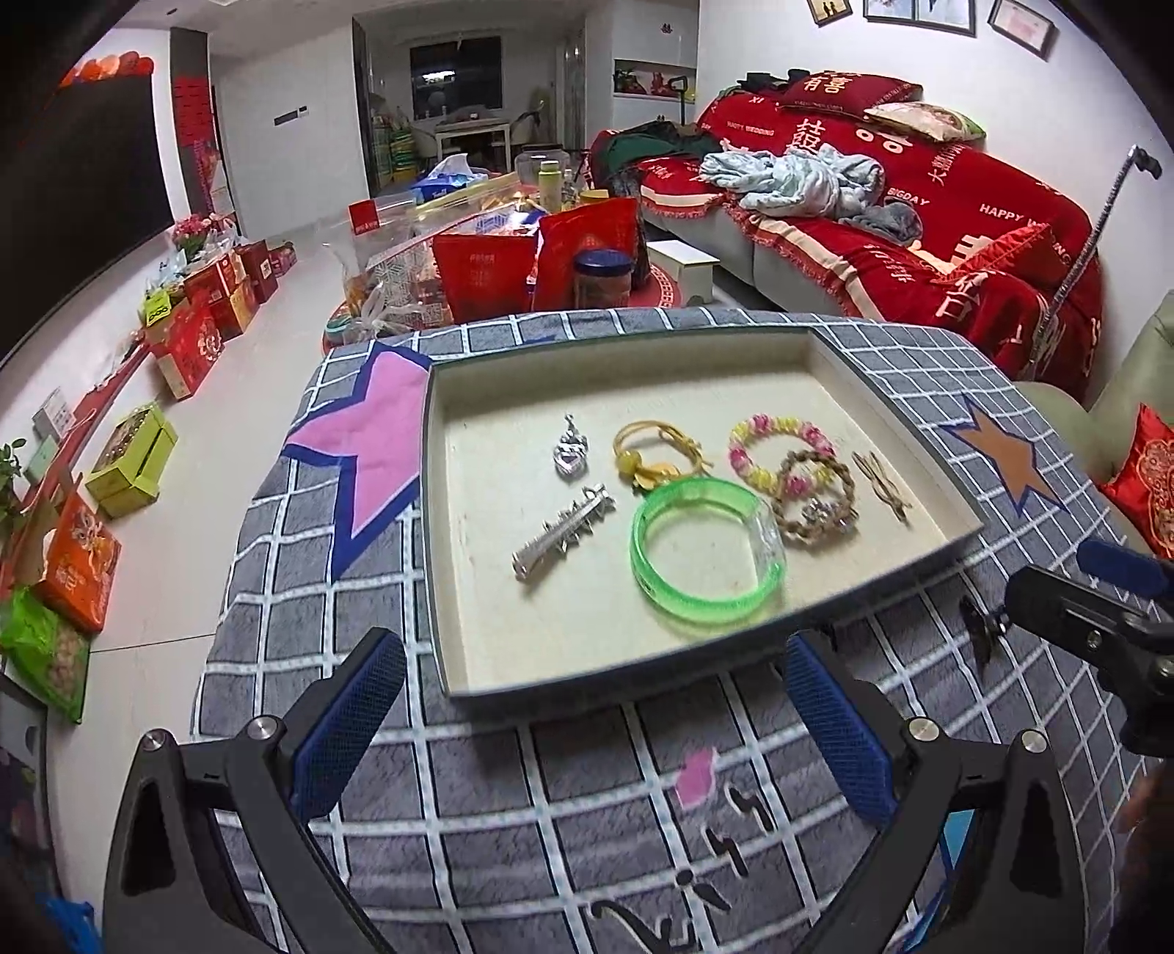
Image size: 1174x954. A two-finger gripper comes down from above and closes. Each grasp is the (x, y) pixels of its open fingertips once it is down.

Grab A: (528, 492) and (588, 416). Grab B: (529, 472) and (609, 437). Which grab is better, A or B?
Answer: A

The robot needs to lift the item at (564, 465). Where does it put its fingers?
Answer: [[558, 495], [583, 420]]

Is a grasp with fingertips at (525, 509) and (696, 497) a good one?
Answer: No

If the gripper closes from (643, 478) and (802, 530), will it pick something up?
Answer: No

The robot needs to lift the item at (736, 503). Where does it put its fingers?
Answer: [[619, 522], [792, 584]]

